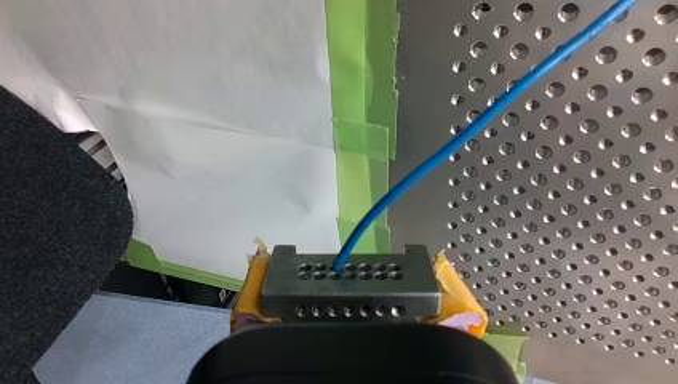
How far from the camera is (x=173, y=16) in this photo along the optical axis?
0.326m

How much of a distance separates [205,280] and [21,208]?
18.9 centimetres

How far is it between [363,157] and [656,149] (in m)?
0.170

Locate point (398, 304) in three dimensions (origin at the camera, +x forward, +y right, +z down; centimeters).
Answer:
(10.6, 1.3, 2.2)

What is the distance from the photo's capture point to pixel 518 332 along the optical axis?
39.4cm

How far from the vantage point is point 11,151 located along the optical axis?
1.430 feet

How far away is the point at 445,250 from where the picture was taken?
0.363m

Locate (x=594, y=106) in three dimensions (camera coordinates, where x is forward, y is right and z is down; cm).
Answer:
(25.2, 13.2, -5.2)

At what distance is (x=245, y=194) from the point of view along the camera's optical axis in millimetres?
414

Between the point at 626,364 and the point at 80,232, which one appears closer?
the point at 626,364

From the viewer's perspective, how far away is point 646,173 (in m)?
0.266

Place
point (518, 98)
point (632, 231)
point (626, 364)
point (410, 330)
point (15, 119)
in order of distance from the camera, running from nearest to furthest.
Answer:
point (410, 330) < point (518, 98) < point (632, 231) < point (626, 364) < point (15, 119)

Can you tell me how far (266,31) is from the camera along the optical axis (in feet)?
0.968

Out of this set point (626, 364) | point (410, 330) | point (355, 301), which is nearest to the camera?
point (410, 330)

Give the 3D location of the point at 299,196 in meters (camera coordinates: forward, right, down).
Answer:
(0.385, -0.033, -0.008)

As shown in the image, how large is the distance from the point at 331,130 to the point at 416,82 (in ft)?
0.234

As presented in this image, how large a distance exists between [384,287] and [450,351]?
37 millimetres

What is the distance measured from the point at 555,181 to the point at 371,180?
119 mm

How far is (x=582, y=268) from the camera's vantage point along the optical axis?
1.070 feet

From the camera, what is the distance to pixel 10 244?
0.420 metres

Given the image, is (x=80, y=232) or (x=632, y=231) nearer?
(x=632, y=231)

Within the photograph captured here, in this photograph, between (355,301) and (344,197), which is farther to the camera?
(344,197)

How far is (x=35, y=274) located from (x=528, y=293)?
16.51 inches
